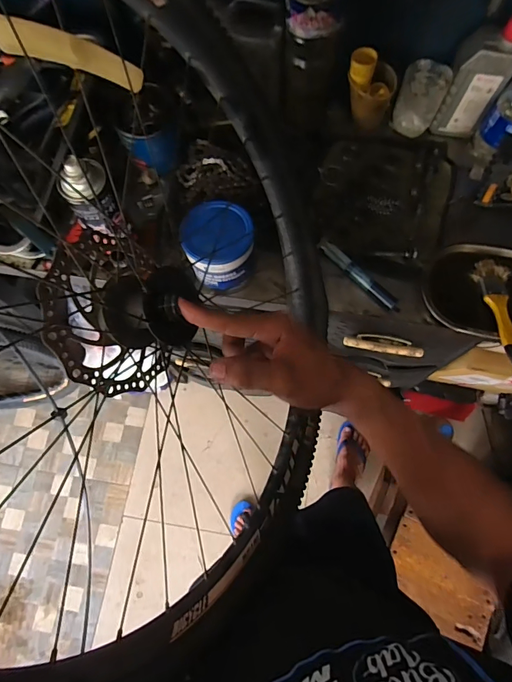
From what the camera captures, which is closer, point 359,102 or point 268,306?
point 268,306

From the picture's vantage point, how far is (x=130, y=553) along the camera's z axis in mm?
1340

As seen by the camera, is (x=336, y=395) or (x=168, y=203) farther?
(x=168, y=203)

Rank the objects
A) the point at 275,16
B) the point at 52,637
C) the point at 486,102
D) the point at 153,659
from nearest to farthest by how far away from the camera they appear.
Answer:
the point at 153,659, the point at 275,16, the point at 486,102, the point at 52,637

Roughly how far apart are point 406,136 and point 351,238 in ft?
0.75

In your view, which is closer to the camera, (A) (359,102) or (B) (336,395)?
(B) (336,395)

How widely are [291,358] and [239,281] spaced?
330 mm

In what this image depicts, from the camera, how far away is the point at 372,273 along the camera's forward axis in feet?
2.09

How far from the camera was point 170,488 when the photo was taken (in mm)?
1383

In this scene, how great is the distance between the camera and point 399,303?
624 mm

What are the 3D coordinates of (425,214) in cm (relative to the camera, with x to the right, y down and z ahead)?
(28.0, -20.7, 67.0)

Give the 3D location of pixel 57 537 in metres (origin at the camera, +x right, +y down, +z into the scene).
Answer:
(-0.666, 0.662, 1.354)

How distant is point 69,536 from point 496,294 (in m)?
1.44

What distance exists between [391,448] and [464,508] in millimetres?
78

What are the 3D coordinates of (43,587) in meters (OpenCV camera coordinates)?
(-0.690, 0.801, 1.301)

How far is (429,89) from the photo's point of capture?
676 millimetres

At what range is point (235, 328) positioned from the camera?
331 mm

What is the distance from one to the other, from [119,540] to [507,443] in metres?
1.34

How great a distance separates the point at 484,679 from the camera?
223 mm

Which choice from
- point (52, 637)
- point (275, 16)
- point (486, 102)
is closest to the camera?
point (275, 16)

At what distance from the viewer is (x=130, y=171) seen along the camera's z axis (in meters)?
0.70

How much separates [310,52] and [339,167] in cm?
17.1

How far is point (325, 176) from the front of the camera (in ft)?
2.29
